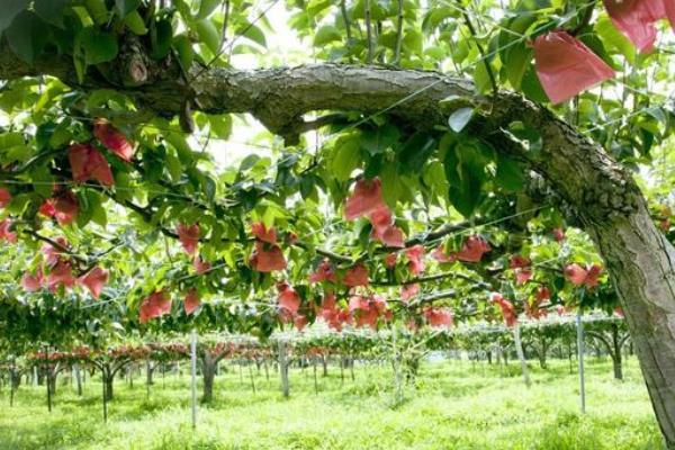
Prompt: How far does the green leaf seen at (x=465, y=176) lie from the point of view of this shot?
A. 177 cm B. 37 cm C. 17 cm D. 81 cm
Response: A

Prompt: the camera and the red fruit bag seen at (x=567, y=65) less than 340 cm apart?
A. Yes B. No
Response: A

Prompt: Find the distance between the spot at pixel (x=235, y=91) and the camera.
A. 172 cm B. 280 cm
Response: A

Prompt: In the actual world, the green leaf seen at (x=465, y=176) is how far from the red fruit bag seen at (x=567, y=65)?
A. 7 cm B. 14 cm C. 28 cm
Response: C

